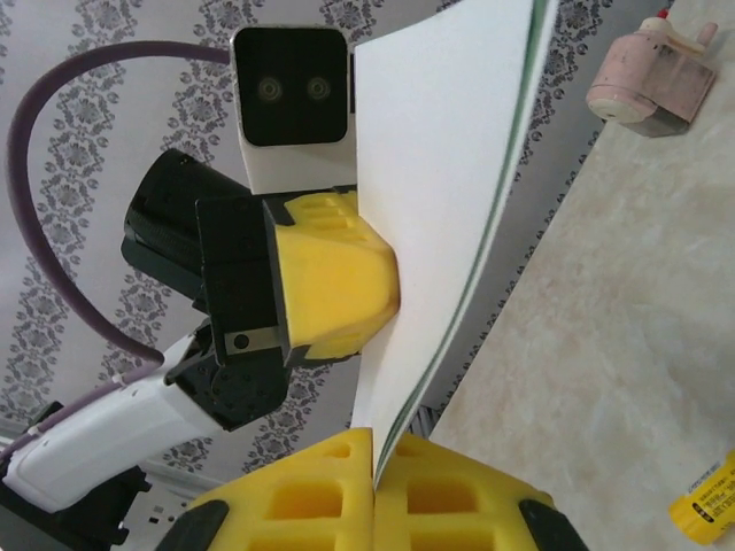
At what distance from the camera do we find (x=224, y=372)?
26.8 centimetres

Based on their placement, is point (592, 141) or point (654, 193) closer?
point (654, 193)

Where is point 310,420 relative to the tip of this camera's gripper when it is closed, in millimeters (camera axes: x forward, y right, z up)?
(664, -96, -200)

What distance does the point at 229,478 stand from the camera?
2.600ft

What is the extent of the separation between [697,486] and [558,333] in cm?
22.7

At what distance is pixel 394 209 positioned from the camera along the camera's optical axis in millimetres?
100

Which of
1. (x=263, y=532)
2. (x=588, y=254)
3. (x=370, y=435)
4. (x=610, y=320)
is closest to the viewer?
(x=263, y=532)

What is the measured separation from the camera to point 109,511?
1.258 ft

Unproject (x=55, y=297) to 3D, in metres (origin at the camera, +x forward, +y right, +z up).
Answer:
(0.668, -0.466, -0.026)

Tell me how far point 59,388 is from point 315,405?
412 millimetres

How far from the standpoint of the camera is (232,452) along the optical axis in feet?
2.54

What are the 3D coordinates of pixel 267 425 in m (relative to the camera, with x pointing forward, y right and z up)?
(0.757, -0.169, -0.244)

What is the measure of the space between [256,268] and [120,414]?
20.4 cm

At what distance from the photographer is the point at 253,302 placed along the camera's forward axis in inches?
6.98

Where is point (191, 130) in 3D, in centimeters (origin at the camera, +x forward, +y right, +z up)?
(59.9, -23.5, 20.0)

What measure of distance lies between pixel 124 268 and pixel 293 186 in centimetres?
57.4

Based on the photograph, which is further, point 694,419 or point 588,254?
point 588,254

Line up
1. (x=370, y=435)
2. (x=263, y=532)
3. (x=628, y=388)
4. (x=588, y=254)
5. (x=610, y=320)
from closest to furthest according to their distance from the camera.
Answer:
(x=263, y=532)
(x=370, y=435)
(x=628, y=388)
(x=610, y=320)
(x=588, y=254)

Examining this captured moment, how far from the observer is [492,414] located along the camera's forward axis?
1.783ft

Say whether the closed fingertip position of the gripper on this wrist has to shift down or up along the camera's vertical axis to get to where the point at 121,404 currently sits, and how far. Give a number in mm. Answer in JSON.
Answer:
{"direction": "down", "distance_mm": 49}

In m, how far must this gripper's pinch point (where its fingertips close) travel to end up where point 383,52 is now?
0.09

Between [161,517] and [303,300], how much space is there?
1.291 ft

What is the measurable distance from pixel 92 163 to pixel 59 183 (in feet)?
0.18

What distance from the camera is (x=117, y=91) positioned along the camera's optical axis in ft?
1.89

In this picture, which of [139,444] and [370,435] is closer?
[370,435]

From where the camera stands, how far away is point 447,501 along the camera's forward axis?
7.2 centimetres

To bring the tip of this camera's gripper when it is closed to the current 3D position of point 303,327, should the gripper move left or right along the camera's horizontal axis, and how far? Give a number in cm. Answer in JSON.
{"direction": "left", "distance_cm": 1.7}
